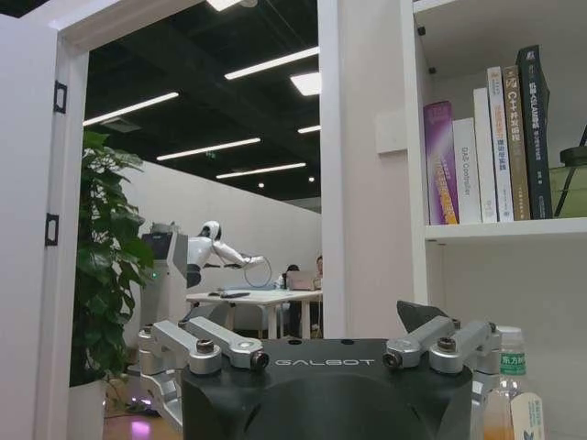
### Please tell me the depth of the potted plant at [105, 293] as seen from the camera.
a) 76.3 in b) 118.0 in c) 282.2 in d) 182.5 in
a)

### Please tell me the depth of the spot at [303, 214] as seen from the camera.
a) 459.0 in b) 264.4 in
b)

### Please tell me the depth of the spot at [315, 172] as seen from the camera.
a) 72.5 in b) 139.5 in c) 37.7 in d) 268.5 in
d)

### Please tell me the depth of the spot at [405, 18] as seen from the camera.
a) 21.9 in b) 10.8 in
a)

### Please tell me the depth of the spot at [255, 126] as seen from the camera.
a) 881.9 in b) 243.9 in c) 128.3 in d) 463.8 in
b)

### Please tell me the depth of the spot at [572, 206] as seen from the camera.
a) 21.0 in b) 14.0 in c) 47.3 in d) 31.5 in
a)

